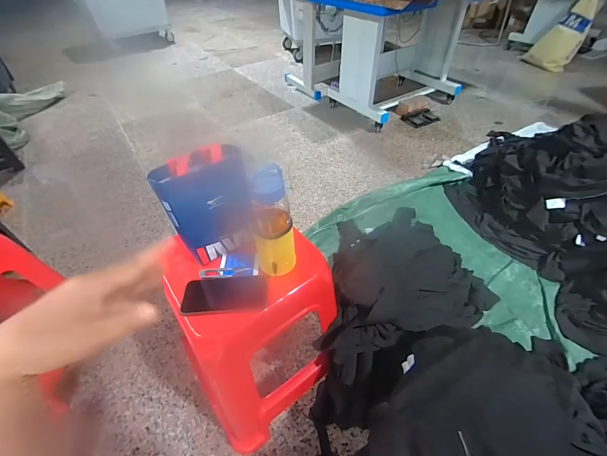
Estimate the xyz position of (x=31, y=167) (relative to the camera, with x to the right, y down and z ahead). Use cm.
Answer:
(-157.4, -34.7, 169.0)

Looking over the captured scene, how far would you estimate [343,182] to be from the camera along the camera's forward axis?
154.5 centimetres

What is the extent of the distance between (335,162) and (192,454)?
1.424 meters

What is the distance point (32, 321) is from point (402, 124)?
6.557ft

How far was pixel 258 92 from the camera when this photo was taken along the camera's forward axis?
7.663 feet

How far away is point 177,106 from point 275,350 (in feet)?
6.448

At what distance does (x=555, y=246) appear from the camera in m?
1.051

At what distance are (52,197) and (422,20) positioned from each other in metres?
2.381

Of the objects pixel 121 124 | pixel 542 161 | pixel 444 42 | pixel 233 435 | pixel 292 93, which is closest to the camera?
pixel 233 435

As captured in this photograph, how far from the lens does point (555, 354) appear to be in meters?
0.862

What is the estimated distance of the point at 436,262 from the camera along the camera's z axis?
3.046 ft

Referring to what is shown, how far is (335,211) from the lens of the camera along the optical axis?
1292mm

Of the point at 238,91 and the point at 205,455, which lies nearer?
the point at 205,455

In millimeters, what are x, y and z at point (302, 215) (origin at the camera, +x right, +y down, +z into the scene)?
(-3, -58, 1396)

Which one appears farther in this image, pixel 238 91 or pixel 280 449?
pixel 238 91

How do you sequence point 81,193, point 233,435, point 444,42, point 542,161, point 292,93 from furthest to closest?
point 292,93 → point 444,42 → point 81,193 → point 542,161 → point 233,435

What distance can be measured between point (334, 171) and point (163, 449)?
135.2 centimetres

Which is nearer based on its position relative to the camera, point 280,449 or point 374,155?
point 280,449

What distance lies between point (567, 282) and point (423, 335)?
0.625 meters

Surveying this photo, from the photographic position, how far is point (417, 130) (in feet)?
5.961

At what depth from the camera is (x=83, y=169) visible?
5.559 ft

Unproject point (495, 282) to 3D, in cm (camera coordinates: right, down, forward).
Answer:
(69.0, 19.5, 105.1)

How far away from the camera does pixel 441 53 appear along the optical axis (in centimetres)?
189.1
